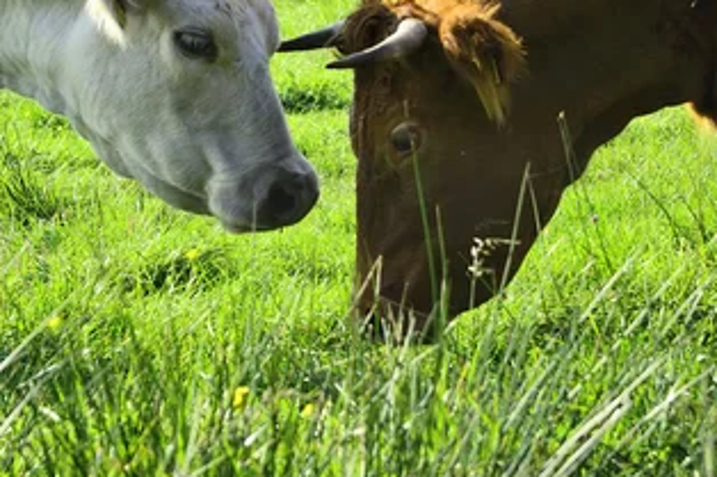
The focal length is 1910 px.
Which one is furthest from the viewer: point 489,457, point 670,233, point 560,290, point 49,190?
point 49,190

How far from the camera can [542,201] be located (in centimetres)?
573

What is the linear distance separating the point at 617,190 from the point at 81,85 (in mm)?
3478

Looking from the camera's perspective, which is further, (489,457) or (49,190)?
(49,190)

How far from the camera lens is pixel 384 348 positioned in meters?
4.19

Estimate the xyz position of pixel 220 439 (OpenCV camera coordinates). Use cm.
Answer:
(-26, 38, 357)

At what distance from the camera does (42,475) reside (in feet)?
12.0

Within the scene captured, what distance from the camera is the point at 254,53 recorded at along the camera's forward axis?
5336mm

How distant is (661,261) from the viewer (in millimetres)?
6627

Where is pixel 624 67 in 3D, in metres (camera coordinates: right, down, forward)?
(0.79, -0.51, 5.65)

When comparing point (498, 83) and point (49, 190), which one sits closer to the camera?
point (498, 83)

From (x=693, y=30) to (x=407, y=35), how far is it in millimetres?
875

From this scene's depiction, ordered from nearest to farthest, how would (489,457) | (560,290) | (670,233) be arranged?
1. (489,457)
2. (560,290)
3. (670,233)

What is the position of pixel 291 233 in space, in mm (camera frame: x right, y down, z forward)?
(-273, -19, 7719)

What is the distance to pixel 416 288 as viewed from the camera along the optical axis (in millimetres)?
5547

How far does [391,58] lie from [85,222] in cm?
245

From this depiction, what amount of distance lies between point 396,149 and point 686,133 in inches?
188

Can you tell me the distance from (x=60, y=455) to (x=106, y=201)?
4.40 metres

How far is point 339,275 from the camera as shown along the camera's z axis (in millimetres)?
7064

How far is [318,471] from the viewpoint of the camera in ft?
11.6

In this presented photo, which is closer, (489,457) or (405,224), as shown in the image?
(489,457)

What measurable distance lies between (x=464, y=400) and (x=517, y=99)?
1918mm

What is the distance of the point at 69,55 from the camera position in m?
5.44
